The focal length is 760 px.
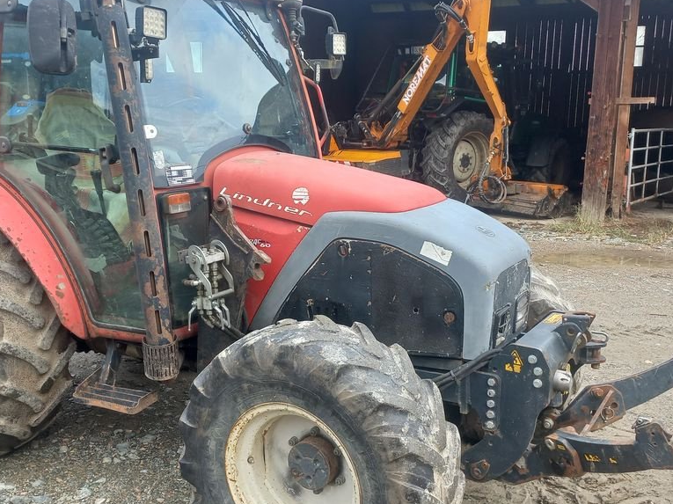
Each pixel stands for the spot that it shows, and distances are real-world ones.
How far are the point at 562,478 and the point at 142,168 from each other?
227cm

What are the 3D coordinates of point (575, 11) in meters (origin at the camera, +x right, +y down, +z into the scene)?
(4.71, -4.75, 15.46)

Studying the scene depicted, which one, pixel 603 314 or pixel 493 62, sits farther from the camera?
pixel 493 62

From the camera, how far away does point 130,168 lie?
110 inches

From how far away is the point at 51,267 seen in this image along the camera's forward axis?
3.13m

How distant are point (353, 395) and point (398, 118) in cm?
819

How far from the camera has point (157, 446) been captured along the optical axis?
11.6ft

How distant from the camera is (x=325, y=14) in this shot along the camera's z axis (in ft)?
13.2

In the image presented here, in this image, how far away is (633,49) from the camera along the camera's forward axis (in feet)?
31.9

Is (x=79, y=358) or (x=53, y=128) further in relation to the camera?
(x=79, y=358)

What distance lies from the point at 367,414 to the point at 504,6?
15.0 metres

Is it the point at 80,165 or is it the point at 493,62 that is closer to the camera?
the point at 80,165

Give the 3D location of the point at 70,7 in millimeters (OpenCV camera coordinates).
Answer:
(-936, -861, 2638)

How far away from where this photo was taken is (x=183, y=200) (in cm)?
294

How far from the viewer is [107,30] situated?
2732mm

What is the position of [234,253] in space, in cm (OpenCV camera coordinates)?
(-40, 1, 297)

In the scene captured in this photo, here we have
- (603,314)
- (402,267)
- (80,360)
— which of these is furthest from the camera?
(603,314)

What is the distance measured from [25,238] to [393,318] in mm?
1576

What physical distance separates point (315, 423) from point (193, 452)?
48 cm

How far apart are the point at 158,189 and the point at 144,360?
0.68 metres

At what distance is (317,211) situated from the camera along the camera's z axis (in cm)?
291

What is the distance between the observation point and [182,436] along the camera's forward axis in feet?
8.55

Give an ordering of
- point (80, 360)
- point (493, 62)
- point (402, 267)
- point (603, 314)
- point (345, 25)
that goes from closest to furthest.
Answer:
point (402, 267) < point (80, 360) < point (603, 314) < point (493, 62) < point (345, 25)
